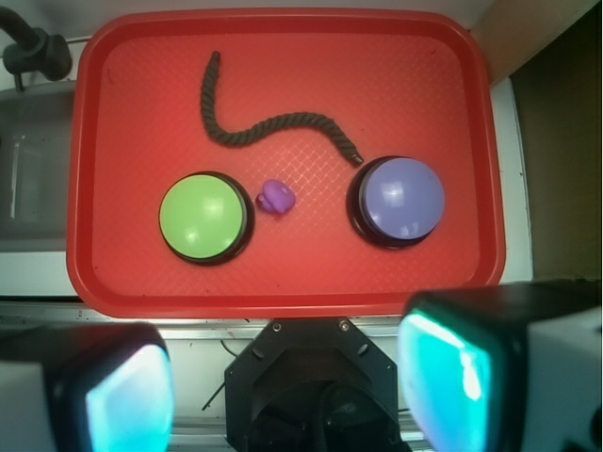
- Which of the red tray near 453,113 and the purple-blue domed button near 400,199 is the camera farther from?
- My answer is the red tray.
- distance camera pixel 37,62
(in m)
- Pixel 37,62 sits about 0.286 metres away.
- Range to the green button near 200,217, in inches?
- Roughly 10.4 inches.
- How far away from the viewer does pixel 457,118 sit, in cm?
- I'd estimate 31.2 centimetres.
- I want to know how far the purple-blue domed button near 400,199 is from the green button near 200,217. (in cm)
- Approximately 17.2 centimetres.
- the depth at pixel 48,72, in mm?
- Approximately 300 millimetres.
